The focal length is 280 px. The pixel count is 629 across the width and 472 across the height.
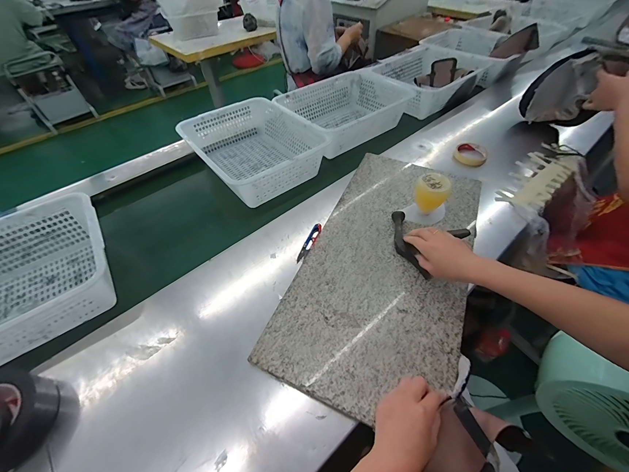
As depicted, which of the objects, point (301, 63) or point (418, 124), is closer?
point (418, 124)

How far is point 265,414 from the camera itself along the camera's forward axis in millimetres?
407

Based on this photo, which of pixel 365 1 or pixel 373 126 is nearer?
pixel 373 126

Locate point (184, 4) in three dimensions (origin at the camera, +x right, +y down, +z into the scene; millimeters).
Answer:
(-728, -1294, 1546)

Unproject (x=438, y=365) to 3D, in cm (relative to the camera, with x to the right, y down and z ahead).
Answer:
(19.2, 19.9, 42.6)

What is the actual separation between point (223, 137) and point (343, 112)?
1.498ft

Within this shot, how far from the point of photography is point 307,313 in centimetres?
47.9

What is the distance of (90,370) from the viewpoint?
1.461 feet

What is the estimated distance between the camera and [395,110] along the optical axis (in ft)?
3.119

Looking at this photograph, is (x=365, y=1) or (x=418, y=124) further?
(x=365, y=1)

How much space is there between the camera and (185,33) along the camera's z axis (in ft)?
5.416

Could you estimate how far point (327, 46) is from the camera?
48.76 inches

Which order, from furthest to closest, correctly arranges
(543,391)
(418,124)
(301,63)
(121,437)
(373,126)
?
(301,63), (418,124), (373,126), (543,391), (121,437)

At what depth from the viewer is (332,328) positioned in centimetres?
46.3

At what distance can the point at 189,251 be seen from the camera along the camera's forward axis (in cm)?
63.7

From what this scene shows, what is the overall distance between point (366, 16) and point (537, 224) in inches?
64.73

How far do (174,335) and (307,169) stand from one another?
0.510 meters

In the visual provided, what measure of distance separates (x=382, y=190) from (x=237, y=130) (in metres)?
0.554

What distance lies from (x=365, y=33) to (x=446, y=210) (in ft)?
5.363

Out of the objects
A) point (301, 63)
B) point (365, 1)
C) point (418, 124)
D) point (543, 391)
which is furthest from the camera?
point (365, 1)

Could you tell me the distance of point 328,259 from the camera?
1.803 feet

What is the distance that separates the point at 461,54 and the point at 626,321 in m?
1.187

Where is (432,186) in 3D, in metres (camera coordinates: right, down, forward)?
(0.238, -0.099, 0.557)
